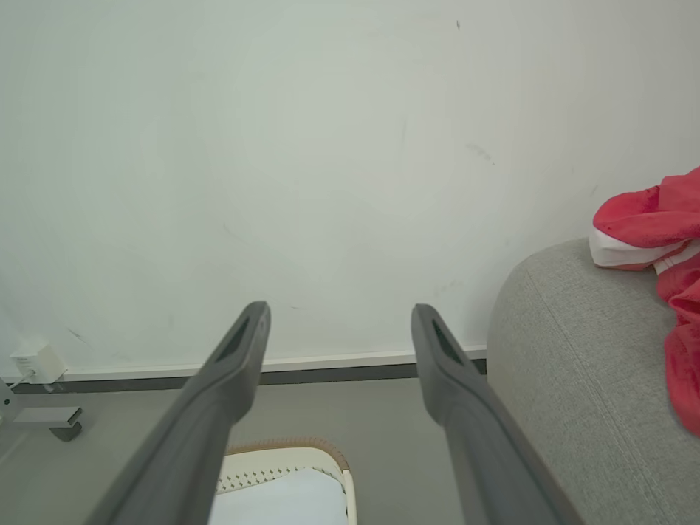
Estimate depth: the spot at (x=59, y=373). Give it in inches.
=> About 34.2 in
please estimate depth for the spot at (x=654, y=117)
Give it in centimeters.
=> About 49.6 cm
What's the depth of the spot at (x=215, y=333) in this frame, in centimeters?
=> About 77.2 cm
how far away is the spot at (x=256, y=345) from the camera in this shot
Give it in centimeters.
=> About 9.1 cm
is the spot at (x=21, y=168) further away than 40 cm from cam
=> Yes
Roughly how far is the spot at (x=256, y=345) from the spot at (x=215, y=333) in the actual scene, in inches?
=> About 29.3 in
